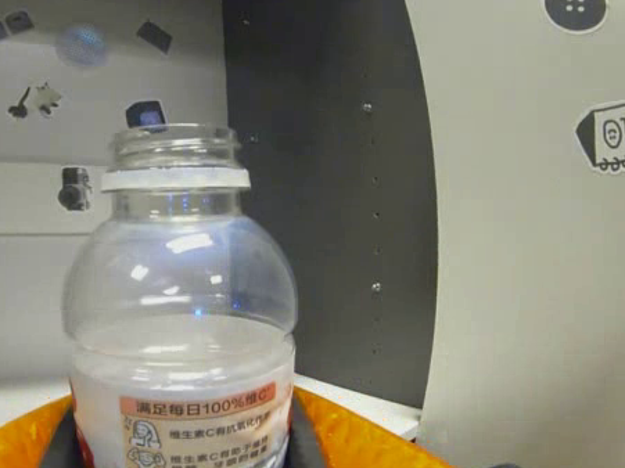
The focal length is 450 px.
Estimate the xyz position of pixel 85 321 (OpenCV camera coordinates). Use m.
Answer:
(-0.054, 0.026, 0.097)

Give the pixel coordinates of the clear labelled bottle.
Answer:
(180,355)

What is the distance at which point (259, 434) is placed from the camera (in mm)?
102

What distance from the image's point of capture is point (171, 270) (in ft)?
0.322

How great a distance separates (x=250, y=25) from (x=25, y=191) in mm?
336

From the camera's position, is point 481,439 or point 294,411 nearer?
point 294,411

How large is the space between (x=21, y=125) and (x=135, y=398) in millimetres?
377

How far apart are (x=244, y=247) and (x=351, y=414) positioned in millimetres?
72

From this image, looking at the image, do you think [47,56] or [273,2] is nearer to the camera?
[47,56]

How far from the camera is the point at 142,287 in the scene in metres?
0.097

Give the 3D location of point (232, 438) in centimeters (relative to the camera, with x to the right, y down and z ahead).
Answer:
(-1.6, 5.6, 9.6)

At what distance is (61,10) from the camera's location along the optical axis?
36.4cm

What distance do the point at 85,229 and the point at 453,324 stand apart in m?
0.336

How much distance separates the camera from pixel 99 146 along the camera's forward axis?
1.291ft

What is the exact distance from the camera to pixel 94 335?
0.095 metres

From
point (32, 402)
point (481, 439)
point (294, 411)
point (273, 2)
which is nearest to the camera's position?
point (294, 411)

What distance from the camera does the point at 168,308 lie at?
9.7cm

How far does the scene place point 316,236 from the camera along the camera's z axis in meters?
0.415
